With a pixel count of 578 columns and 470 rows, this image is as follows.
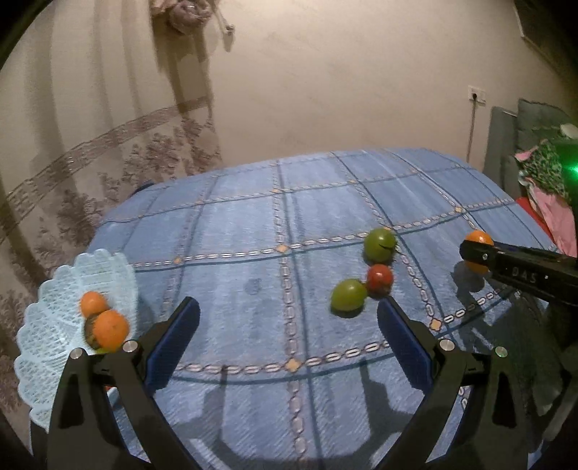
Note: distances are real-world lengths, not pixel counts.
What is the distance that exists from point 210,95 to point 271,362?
109.2cm

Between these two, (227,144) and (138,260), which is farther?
(227,144)

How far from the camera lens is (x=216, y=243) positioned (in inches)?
10.23

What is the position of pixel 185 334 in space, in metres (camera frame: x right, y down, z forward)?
(-0.046, 0.044, 0.087)

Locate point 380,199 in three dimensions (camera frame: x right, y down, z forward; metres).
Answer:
(0.132, -0.053, 0.292)

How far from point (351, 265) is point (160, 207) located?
33.1 centimetres

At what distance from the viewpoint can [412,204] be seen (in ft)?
0.895

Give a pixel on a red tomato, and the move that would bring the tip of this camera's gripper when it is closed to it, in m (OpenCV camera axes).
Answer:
(380, 277), offset (0.080, 0.000, 0.044)

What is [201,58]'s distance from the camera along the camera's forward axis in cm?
71.6

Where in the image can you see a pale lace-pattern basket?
[54, 362]

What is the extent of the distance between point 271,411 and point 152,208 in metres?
0.375

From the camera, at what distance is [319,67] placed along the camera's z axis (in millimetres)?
788

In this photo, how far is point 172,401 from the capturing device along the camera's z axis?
120 millimetres

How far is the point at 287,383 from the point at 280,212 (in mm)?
212

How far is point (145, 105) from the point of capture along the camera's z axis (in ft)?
1.544

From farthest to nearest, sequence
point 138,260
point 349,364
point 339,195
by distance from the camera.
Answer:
point 339,195 > point 138,260 > point 349,364

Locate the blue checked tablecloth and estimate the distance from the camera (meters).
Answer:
(253,224), 0.281 meters

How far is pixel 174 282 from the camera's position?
218 mm

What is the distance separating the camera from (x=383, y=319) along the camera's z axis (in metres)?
0.101

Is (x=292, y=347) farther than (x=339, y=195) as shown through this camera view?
No
